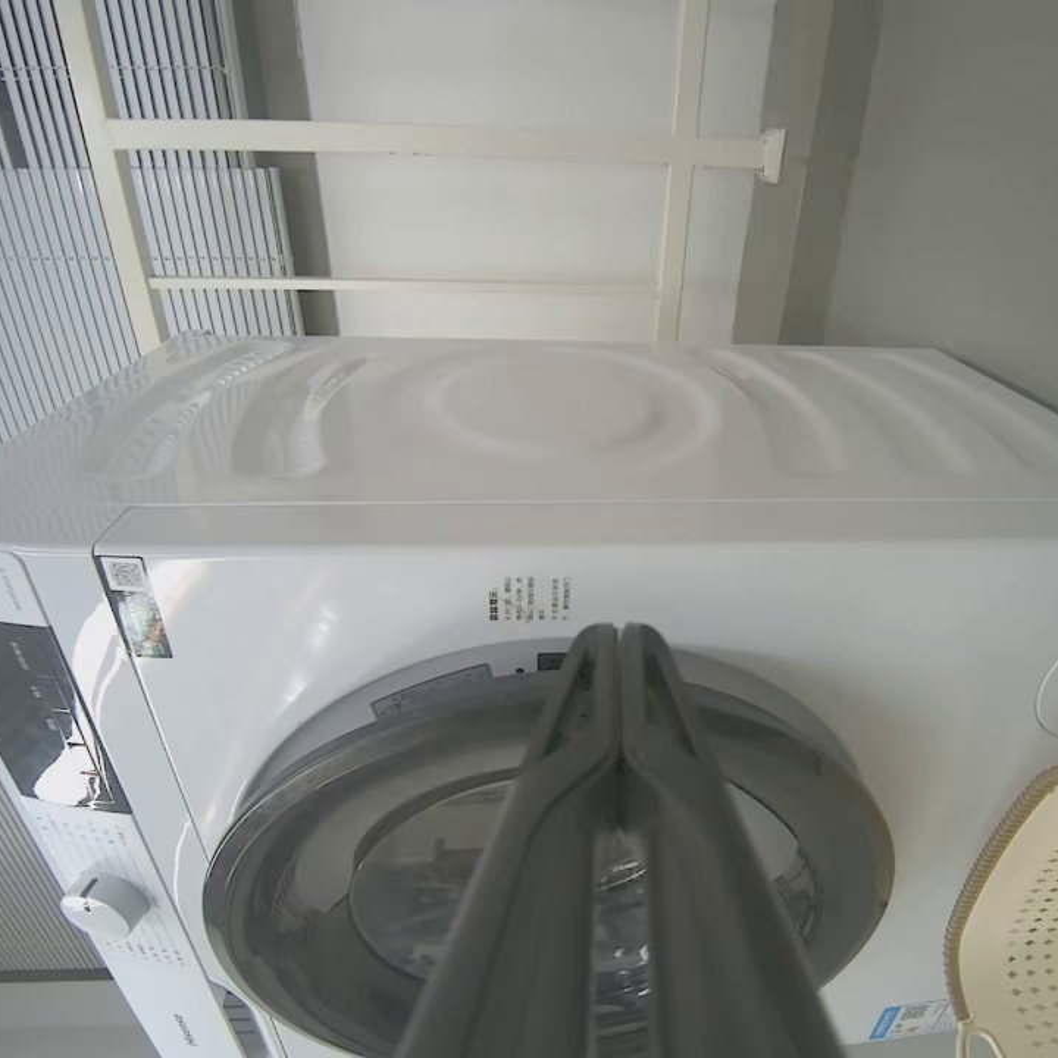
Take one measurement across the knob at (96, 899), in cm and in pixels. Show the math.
Real size ~ 5.5 cm
Edges: (74, 882), (132, 926)
Size in the image = sqrt((132 - 74)**2 + (926 - 882)**2) = 73 px
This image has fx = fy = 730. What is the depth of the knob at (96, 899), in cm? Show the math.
Distance from the camera = focal length * real size / size in the image = 730 * 5.5 / 73 = 55.0 cm
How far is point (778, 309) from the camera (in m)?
1.141
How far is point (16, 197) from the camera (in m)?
1.232
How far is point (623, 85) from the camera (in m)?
1.130
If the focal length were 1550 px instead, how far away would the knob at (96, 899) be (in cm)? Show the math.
Distance from the camera = focal length * real size / size in the image = 1550 * 5.5 / 73 = 116.8 cm
